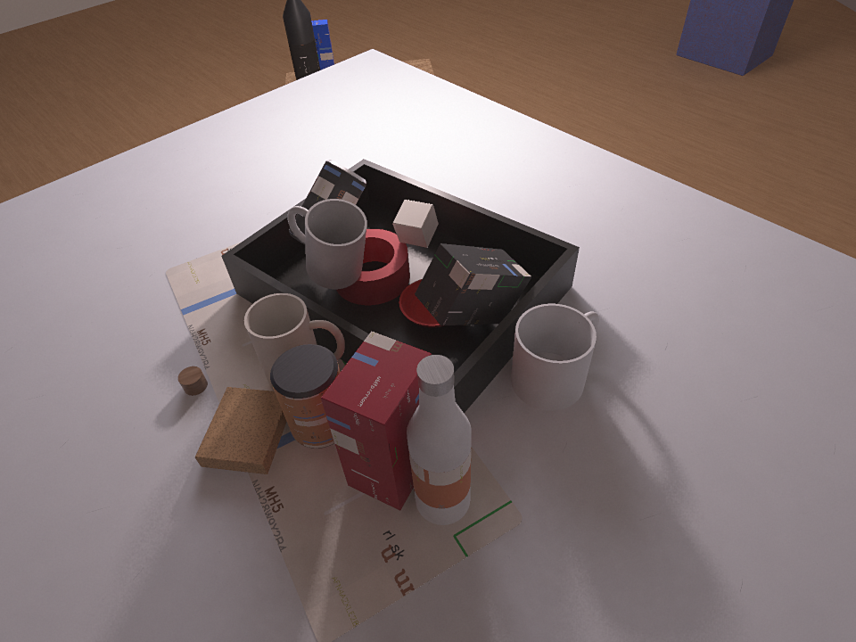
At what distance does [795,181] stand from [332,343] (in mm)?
2372

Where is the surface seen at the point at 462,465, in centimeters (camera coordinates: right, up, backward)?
(3.2, -13.5, -54.4)

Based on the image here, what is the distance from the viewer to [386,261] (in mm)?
901

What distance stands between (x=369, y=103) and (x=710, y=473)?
0.991 metres

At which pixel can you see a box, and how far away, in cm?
(375, 417), 51.4 cm

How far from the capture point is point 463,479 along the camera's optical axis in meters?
0.565

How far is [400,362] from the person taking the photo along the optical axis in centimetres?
55.5

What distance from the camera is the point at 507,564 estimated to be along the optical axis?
591 millimetres

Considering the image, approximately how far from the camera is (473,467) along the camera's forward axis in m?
0.665

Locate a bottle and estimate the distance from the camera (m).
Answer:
[440,445], 0.512 m

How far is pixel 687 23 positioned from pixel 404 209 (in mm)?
2998

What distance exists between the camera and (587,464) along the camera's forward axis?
663 millimetres

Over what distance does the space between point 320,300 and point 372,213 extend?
0.213 meters

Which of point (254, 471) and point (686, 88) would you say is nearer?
point (254, 471)

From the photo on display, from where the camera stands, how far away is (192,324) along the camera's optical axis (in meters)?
0.839

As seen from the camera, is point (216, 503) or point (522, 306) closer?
point (216, 503)

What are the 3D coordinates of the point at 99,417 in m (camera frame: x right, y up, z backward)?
(-0.415, -0.122, -0.736)

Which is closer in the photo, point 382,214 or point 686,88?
point 382,214

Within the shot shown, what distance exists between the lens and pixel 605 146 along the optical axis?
2624 mm
